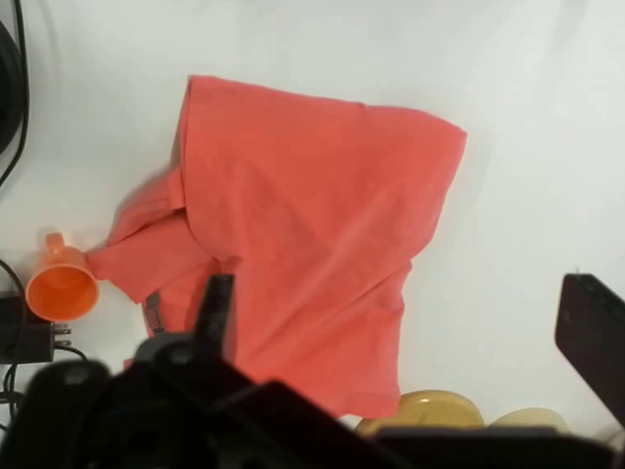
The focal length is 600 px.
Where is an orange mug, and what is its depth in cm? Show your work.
Location: (62, 292)
Opposite edges: (51, 321), (78, 249)
Size in pixels = sqrt((78 - 51)**2 + (321 - 249)**2) = 77 px
Actual size ~ 6.5 cm
Distance from the camera = focal length * actual size / size in pixels = 600 * 6.5 / 77 = 50.6 cm
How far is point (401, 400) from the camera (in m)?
0.692
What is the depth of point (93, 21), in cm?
43.6
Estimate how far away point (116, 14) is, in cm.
43.5
